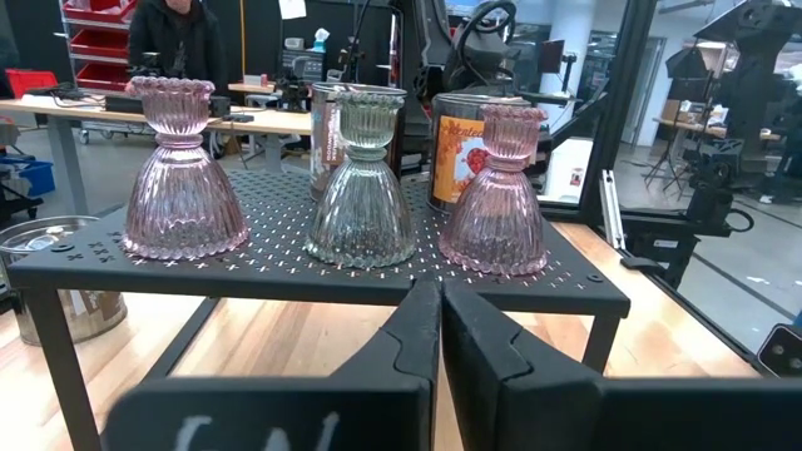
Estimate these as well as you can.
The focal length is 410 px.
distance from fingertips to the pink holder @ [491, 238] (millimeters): 133
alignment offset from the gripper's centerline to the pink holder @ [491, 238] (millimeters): 40 right; 30 down
